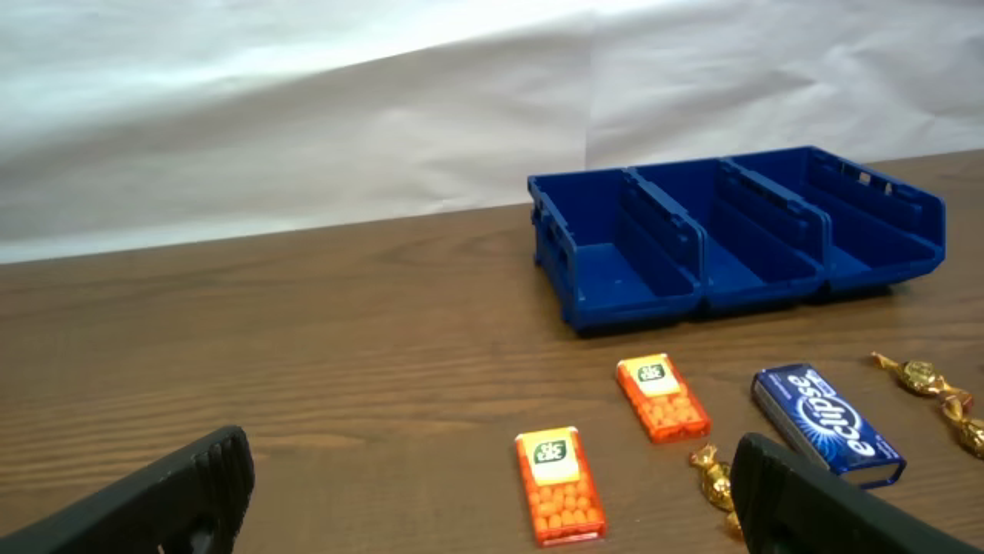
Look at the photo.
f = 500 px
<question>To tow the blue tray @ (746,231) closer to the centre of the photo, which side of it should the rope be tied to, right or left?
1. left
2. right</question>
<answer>1</answer>
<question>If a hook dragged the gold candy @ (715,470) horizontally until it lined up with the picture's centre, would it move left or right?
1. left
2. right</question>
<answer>1</answer>
